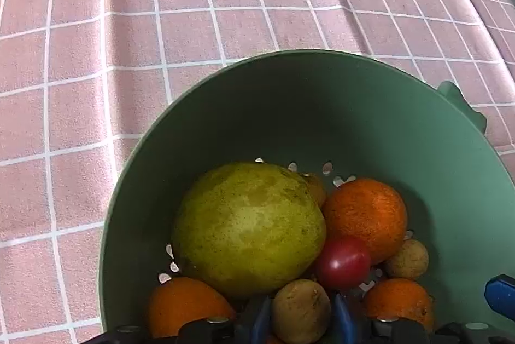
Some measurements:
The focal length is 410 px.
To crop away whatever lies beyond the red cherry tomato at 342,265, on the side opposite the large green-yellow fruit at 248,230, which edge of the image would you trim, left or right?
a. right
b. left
a.
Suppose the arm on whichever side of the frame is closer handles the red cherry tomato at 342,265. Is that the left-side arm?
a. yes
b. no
b.
